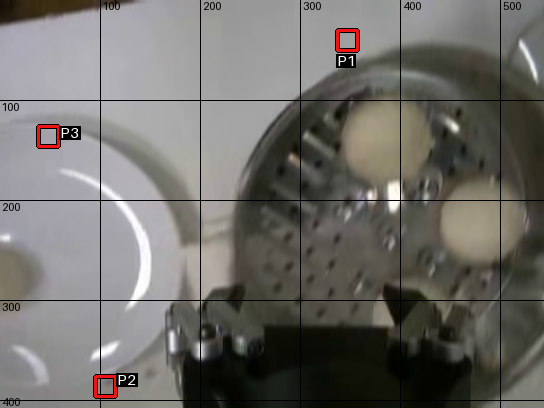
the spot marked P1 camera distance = 0.445 m
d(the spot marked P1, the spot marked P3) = 0.370 m
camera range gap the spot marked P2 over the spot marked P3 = 0.077 m
